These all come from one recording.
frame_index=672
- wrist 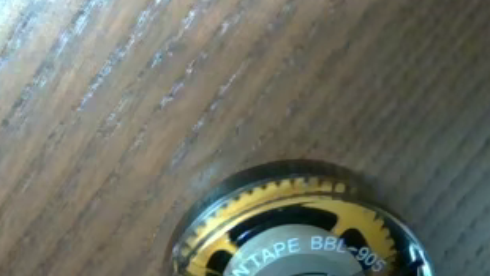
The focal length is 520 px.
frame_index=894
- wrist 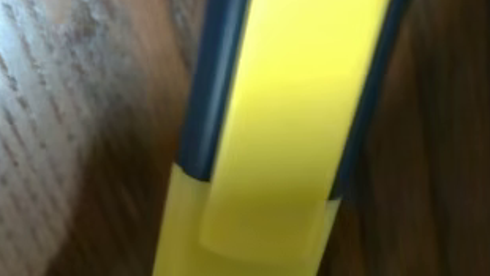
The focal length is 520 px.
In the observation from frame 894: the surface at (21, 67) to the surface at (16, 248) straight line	0.033m
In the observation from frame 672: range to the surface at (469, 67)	0.096m
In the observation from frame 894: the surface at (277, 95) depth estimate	0.065m
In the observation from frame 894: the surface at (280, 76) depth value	0.064m
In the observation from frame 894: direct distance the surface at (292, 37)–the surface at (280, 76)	0.005m
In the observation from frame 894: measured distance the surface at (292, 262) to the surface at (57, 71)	0.045m
